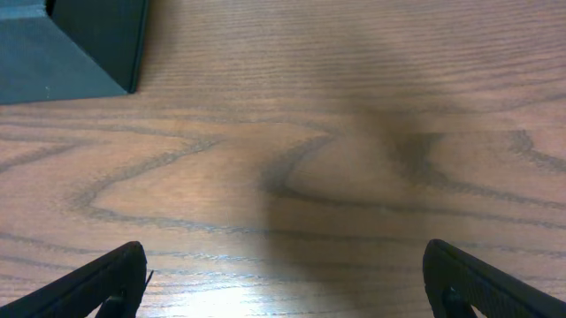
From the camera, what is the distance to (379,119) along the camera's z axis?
0.681ft

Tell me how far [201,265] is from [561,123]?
0.262 metres

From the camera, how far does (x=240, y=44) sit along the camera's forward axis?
23.8 centimetres

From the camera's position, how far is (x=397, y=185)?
192 millimetres

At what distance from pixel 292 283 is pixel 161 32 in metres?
0.229

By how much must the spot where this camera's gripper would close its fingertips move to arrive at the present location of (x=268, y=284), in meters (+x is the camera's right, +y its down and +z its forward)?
(-0.007, 0.044, 0.083)

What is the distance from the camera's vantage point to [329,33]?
23.4 cm

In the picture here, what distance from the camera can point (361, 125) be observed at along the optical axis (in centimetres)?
20.7

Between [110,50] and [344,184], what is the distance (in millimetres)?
187

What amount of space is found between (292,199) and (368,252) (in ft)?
0.192

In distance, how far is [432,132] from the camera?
0.201 meters

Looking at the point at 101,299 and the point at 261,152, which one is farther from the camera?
the point at 261,152

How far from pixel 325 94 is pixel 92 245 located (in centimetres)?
19.6

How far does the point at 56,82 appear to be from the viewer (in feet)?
0.671

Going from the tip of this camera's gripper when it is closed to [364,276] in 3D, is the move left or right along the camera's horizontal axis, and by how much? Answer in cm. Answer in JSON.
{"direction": "right", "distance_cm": 5.2}

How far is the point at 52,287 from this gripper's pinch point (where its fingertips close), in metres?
0.060

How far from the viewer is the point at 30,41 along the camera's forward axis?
0.541 feet

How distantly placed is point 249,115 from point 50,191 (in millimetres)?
156

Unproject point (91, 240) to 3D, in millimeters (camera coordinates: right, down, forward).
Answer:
(-130, 57, 195)

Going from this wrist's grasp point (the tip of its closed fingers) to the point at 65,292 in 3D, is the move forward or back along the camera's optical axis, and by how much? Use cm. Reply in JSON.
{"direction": "back", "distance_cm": 3.0}

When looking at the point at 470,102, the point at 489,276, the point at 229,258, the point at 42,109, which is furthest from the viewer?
the point at 42,109

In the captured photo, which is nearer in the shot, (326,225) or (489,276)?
(489,276)

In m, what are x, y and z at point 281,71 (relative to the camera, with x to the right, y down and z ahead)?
(0.001, -0.068, 0.226)

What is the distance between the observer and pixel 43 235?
0.652ft

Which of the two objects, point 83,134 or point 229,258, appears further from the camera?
point 83,134

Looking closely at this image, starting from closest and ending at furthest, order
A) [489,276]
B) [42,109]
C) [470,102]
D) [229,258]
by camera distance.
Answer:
[489,276], [229,258], [470,102], [42,109]

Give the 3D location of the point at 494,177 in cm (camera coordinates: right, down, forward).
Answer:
(14.2, 1.3, 18.9)
